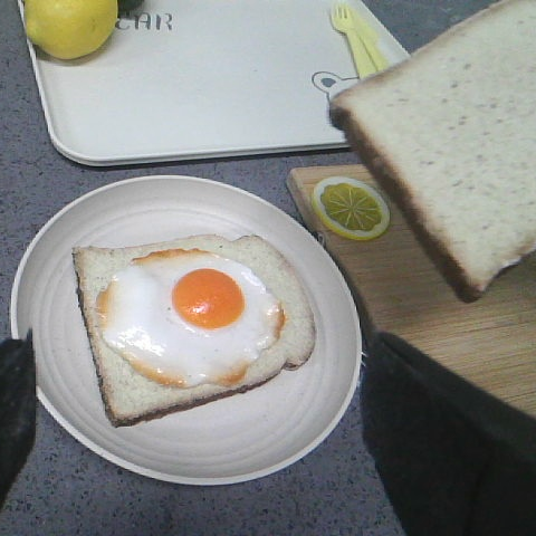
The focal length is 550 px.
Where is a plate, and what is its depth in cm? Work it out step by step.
Location: (239, 438)
Endpoints: (27, 250), (345, 409)
Size in the image = √((345 - 27)² + (409 - 250)²) = 356 px
Physical size ≈ 19.5 cm
Depth = focal length · physical size / size in the image = 550 · 19.5 / 356 = 30.1 cm
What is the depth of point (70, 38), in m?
0.434
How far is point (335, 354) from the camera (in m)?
0.328
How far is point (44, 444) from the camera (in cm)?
27.7
